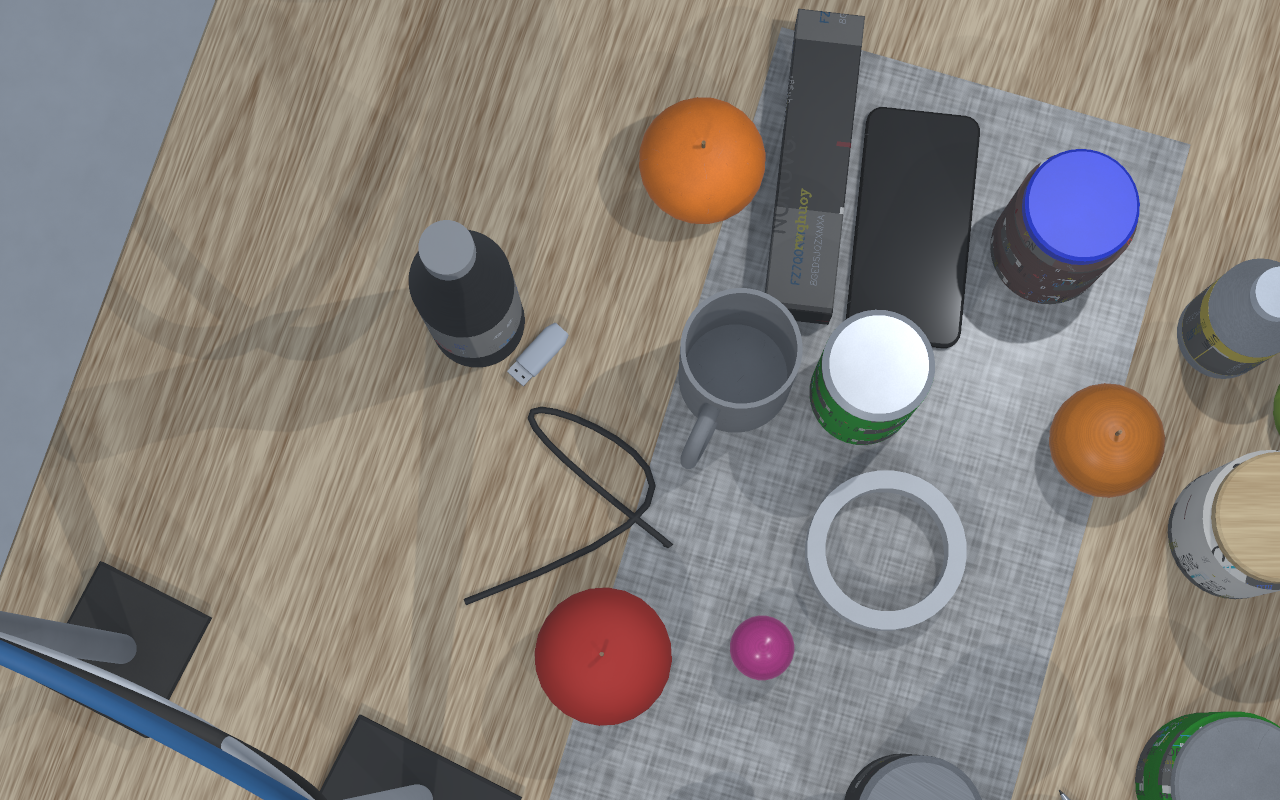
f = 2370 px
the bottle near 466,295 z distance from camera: 1.3 m
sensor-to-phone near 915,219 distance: 1.5 m
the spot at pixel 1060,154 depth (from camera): 1.4 m
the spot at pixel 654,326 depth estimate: 1.5 m
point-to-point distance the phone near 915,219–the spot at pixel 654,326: 0.2 m
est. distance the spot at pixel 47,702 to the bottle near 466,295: 0.4 m
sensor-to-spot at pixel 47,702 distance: 1.5 m
